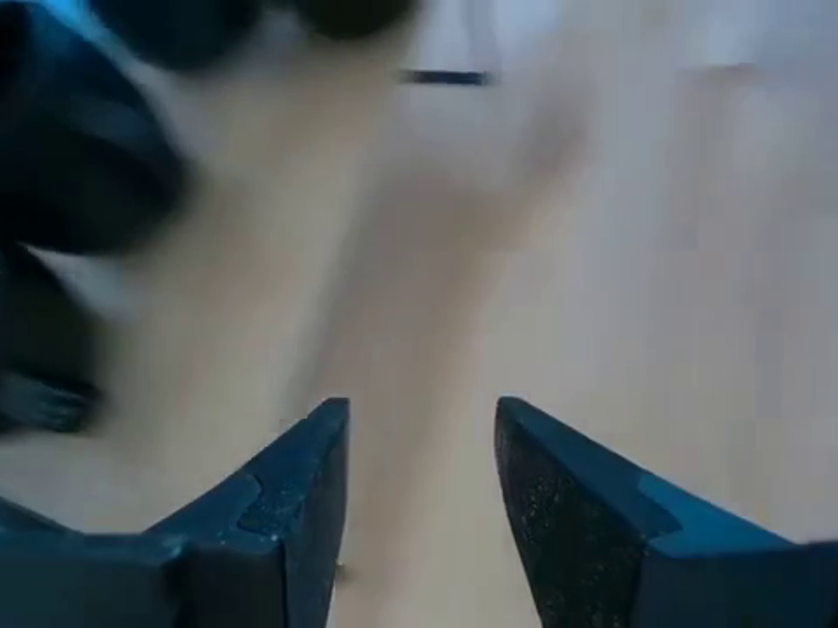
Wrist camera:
Query: Lateral shift needed to align the end effector with the black-inside coffee mug at pixel (32, 128) in centimetres?
Result: 15.1 cm left
Query: With 40 cm more along my pointing direction, would I still be short of the black-inside coffee mug at pixel (32, 128)?
Result: no
Query: For the hand to aim right at the black-inside coffee mug at pixel (32, 128), up or down according to its camera?
Result: up
